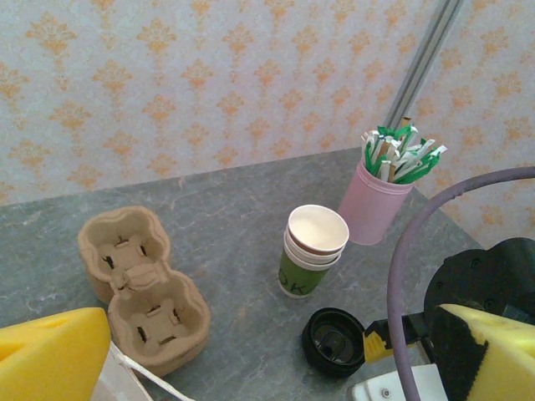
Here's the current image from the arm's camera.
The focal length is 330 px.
### Given that the stacked cups won't move, must the carrier go left or right to reach it?
Right

### If the gripper were moved 0.12 m forward, would its fingertips stop short of the carrier? Yes or no?
Yes

